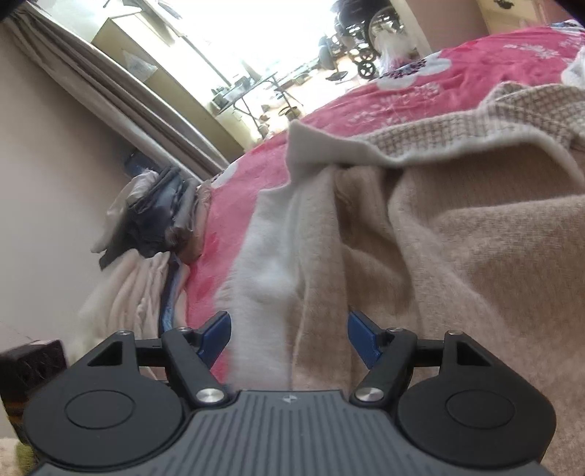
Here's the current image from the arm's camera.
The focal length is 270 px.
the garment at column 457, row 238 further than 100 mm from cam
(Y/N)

Y.

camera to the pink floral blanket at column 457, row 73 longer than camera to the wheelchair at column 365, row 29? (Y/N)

N.

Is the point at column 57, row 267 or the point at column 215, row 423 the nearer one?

point at column 215, row 423

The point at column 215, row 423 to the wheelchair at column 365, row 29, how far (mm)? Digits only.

2028

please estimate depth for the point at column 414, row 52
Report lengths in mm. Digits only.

1178

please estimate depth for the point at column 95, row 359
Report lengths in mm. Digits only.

62

